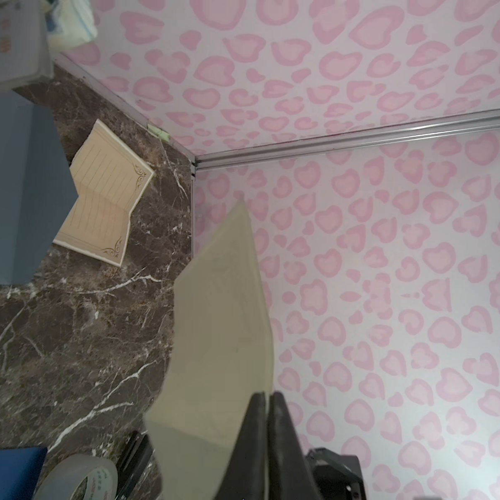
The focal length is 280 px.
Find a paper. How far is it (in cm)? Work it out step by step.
Location: (113, 176)
Opposite edges: (82, 253), (122, 142)
Size in pixels = sqrt((122 - 82)**2 + (253 - 142)**2) = 118 px
True size ~ 18.2 cm
Depth = focal length * true size / size in pixels = 280 * 18.2 / 118 = 43.2 cm
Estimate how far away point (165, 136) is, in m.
0.658
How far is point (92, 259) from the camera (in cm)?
44.1
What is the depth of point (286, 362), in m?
0.755
